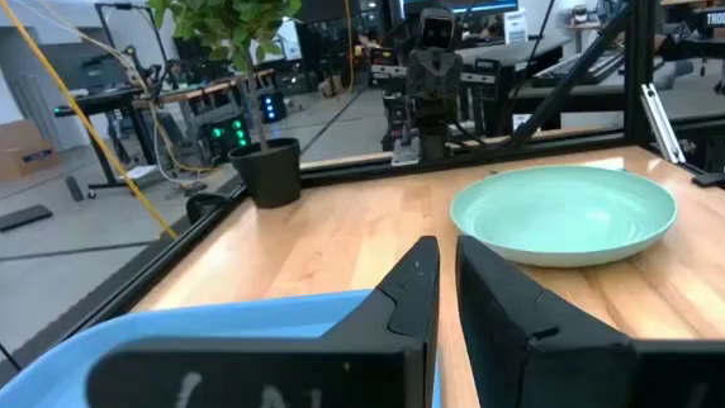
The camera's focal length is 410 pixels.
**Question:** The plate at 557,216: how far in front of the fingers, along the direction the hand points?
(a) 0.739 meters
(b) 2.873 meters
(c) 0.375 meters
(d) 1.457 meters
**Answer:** c

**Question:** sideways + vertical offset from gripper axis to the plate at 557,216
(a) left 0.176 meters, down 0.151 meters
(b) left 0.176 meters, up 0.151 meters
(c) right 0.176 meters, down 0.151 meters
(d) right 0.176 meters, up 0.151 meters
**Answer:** c

